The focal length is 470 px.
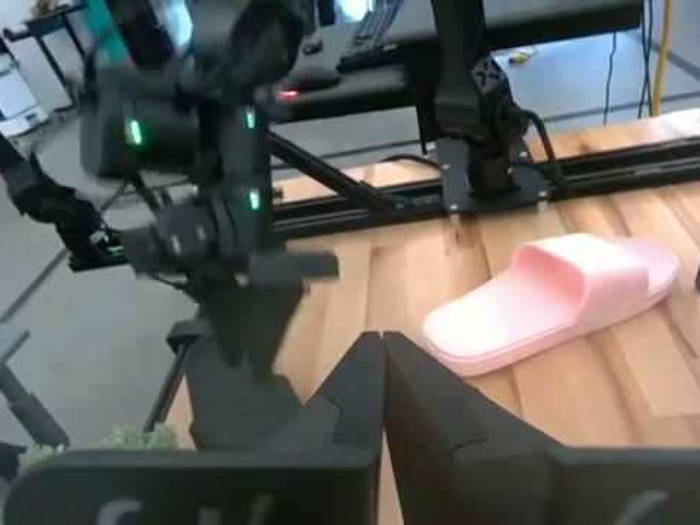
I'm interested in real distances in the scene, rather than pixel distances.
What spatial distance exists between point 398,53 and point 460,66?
18.70 inches

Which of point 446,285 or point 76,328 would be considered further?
point 76,328

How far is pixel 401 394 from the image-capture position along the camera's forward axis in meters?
0.083

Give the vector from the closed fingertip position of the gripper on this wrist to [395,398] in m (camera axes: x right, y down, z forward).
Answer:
(0.000, 0.006, -0.022)

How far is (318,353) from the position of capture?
48.5 centimetres

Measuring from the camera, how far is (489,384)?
41.2 cm

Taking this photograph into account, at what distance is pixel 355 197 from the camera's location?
2.024ft

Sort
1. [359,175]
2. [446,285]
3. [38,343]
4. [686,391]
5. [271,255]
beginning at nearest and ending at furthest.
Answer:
[271,255] → [686,391] → [446,285] → [359,175] → [38,343]

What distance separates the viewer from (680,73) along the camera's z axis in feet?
8.444

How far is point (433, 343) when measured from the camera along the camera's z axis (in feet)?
1.375

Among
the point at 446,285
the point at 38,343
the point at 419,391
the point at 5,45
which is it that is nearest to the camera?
the point at 419,391

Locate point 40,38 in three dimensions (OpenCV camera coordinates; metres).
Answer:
(-3.085, -2.229, 4.637)

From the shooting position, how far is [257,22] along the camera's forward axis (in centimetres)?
32.1

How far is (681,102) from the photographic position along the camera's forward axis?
2.328 m

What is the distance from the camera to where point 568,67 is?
2.992 m

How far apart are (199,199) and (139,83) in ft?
0.280

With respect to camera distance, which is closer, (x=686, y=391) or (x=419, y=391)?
(x=419, y=391)

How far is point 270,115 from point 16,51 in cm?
579.2

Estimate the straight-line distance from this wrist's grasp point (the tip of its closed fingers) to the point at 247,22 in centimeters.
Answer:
28.7

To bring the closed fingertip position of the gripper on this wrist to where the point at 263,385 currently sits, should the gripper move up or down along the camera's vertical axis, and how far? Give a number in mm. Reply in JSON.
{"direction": "down", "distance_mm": 83}

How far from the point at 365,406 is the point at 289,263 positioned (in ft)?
0.785

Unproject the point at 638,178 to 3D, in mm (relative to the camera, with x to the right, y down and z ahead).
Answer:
(345, -100, 570)

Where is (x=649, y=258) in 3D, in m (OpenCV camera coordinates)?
(0.279, -0.003, 0.443)

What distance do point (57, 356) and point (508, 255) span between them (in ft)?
6.413

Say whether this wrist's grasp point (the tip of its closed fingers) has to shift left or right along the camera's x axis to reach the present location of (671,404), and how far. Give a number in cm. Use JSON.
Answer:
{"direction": "right", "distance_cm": 23.7}

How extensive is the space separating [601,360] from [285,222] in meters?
0.432

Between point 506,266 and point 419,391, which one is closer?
point 419,391
